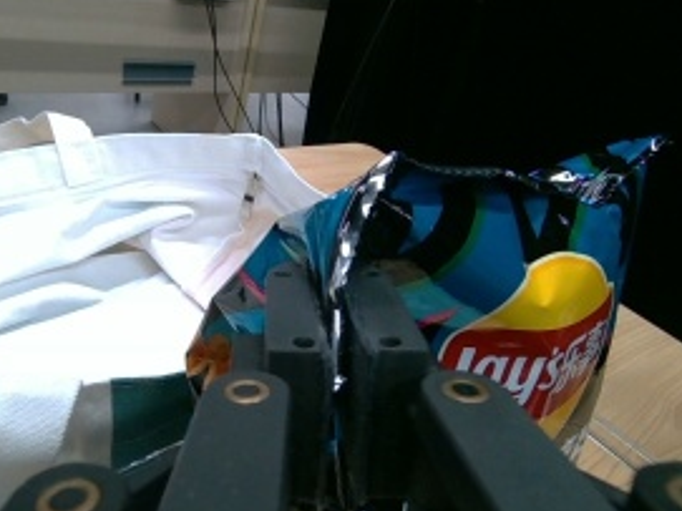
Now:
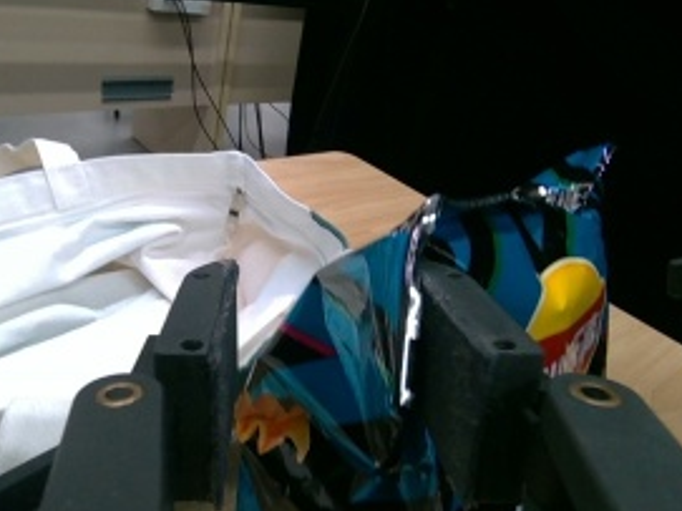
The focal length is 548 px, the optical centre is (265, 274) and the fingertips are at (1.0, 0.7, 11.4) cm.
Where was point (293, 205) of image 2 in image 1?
[311, 192]
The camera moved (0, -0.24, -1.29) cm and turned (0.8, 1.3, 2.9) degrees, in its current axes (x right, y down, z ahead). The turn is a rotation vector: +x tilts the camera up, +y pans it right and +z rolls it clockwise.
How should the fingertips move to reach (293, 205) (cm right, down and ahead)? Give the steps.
In image 1: (311, 192)
Lens distortion: small
With the camera's turn undone = (311, 192) rotated by (-0.8, -1.3, -2.9) degrees = (294, 198)
Parallax in y = 198 - 205 = -7 px, too small to triangulate
Estimated depth: about 34.9 cm
Right of the camera = (x - centre x) * depth / focal length = (293 - 265) * 34.9 / 548 = 1.8 cm
Down from the camera = (y - centre y) * depth / focal length = (205 - 274) * 34.9 / 548 = -4.4 cm
Offset = (right, down, depth) - fingertips = (1.8, -4.4, 34.9) - (1.0, 0.7, 11.4) = (0.8, -5.1, 23.5) cm
Would closing now pinch that exact spot? no
